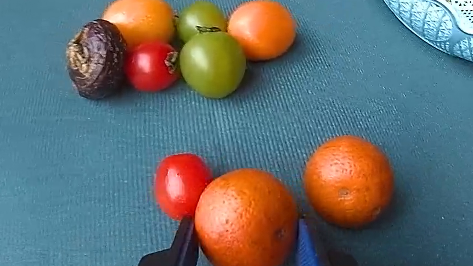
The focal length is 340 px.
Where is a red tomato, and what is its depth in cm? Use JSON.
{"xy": [182, 176], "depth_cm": 12.7}
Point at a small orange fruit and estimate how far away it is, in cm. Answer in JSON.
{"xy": [246, 216], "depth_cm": 10.4}
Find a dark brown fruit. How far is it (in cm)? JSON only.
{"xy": [97, 53], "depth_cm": 15.0}
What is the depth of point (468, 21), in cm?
27.8
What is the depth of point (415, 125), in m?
0.190
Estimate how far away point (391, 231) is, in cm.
14.7
